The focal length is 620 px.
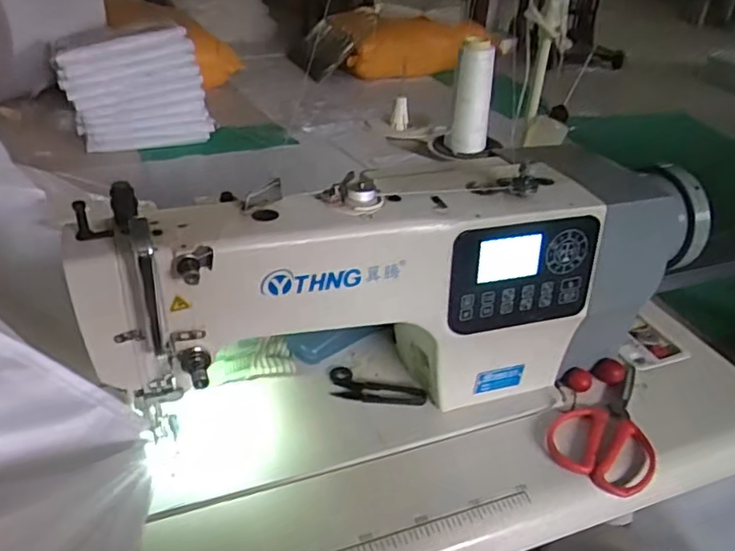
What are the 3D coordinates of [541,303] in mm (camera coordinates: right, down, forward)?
(168, 27, 595)

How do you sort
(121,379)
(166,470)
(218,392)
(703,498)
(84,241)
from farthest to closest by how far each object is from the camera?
(703,498) → (218,392) → (166,470) → (121,379) → (84,241)

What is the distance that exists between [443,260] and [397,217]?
57 mm

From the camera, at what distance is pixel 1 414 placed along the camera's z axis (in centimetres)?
53.4

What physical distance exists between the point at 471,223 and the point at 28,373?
1.365 feet

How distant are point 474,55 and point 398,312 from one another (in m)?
0.522

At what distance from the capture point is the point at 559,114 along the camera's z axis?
2.962ft

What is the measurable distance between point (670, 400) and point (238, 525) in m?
0.668

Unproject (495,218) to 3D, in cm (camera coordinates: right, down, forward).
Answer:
(11.0, -4.9, 53.1)

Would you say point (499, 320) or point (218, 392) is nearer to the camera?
point (499, 320)

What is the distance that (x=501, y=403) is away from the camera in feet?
2.166

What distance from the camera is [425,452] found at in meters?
0.574

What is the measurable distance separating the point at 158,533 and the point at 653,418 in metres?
0.752

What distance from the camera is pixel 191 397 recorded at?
0.633 meters

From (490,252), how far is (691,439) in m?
0.544

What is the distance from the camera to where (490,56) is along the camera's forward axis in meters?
0.920

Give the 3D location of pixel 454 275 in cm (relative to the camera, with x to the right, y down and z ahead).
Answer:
(7.7, 0.0, 55.2)

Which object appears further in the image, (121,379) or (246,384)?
(246,384)

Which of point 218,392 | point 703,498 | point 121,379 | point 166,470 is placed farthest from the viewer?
point 703,498

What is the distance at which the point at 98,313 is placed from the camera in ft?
1.505

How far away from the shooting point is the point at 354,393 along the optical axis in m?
0.664

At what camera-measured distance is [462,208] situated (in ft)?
1.793

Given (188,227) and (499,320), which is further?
(499,320)
